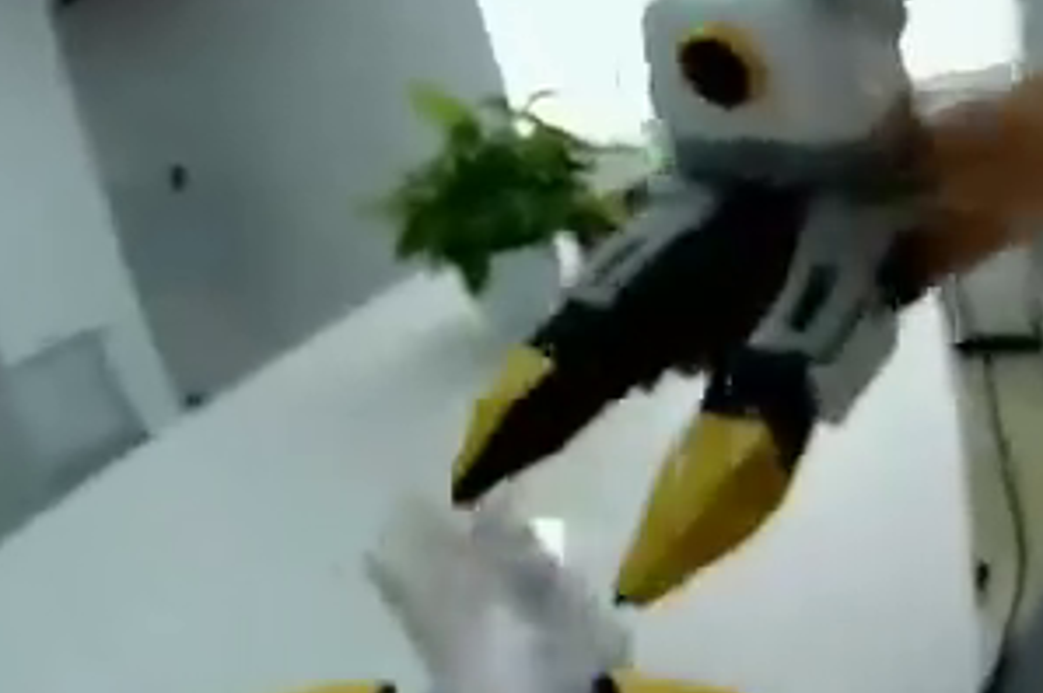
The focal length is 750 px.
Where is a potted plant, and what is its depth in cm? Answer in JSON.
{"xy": [484, 211], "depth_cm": 104.8}
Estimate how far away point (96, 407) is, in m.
1.844
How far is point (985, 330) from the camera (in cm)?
182.0
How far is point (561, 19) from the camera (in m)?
2.265
